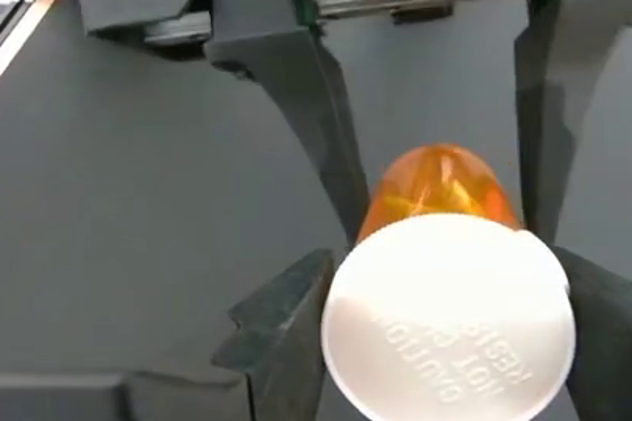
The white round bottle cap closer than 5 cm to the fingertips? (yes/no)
yes
